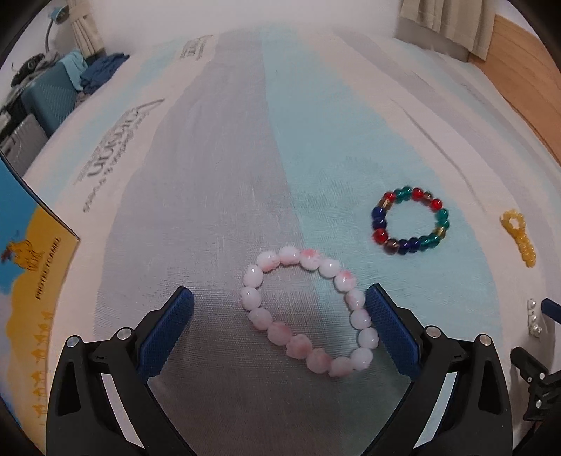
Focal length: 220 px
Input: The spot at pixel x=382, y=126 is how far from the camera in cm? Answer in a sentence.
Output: It's 21.1 cm away.
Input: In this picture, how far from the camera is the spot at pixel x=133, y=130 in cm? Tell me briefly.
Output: Estimated at 23.5 cm.
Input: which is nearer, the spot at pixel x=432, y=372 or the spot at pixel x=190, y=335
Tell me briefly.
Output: The spot at pixel x=432, y=372, I think.
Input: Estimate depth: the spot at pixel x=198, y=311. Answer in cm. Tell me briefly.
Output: Depth: 10.8 cm.
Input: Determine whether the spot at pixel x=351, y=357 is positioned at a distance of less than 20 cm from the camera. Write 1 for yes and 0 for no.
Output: 1
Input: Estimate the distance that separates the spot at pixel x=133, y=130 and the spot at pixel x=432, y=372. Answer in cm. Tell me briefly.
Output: approx 37.3 cm
